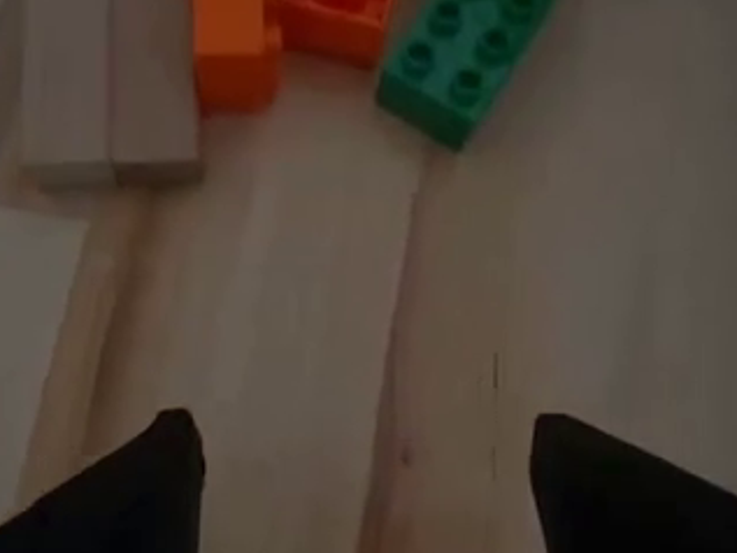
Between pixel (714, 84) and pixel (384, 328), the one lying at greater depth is pixel (714, 84).
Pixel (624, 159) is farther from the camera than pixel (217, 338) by 33 mm.
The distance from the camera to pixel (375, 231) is 228 mm.
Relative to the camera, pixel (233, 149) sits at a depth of 230 mm.
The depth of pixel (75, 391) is 203 mm.
